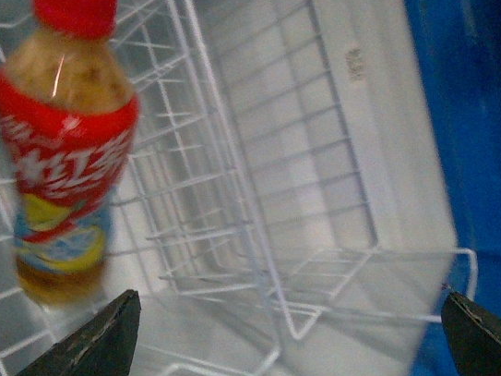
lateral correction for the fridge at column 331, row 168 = right
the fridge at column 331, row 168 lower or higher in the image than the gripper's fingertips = higher
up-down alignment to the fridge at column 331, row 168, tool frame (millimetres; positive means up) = -92
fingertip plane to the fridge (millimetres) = 327
